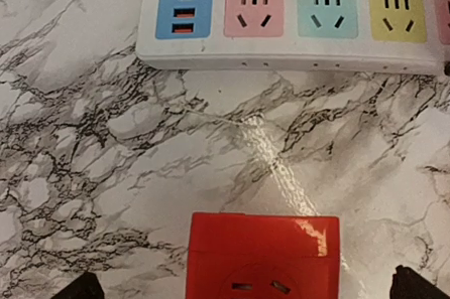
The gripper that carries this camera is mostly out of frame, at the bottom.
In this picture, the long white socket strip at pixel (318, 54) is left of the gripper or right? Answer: Right.
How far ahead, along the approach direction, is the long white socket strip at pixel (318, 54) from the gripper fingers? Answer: 117 mm.
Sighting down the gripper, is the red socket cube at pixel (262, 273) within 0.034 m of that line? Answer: Yes.
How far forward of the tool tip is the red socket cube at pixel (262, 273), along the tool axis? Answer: 20 mm.
